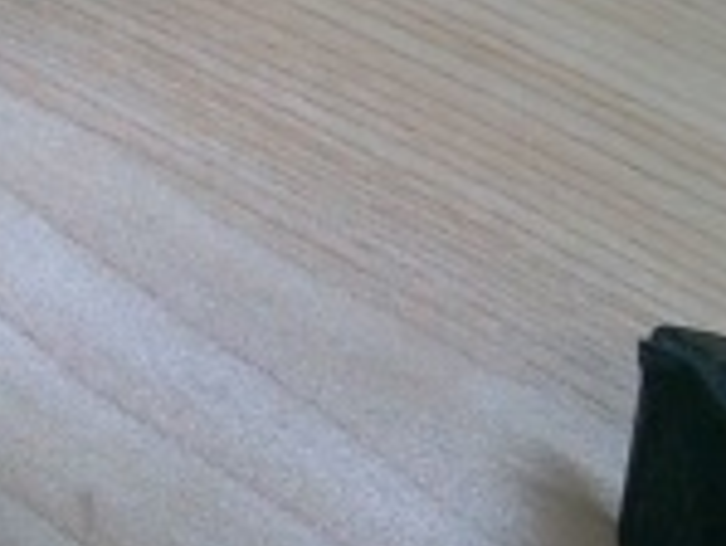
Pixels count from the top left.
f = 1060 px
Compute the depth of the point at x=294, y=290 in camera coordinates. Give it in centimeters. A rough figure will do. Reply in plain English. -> Relative to the camera, the point at x=294, y=290 sits at a depth of 12 cm.
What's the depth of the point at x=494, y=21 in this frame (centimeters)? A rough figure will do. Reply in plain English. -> The distance from the camera to the point at x=494, y=21 is 14 cm.
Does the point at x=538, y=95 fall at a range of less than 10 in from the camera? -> Yes.
